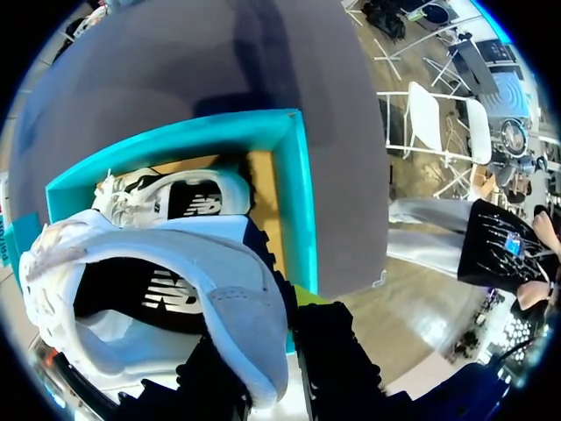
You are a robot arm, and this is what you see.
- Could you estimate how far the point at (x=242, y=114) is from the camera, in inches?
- 5.5 inches
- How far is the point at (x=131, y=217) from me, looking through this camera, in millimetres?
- 173 millimetres
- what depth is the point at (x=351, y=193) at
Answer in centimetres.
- 32.8 centimetres
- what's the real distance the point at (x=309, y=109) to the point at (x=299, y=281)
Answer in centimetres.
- 27.6 centimetres
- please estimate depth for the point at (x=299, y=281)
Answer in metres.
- 0.232 metres
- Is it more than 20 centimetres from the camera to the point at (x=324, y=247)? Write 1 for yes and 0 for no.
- 1
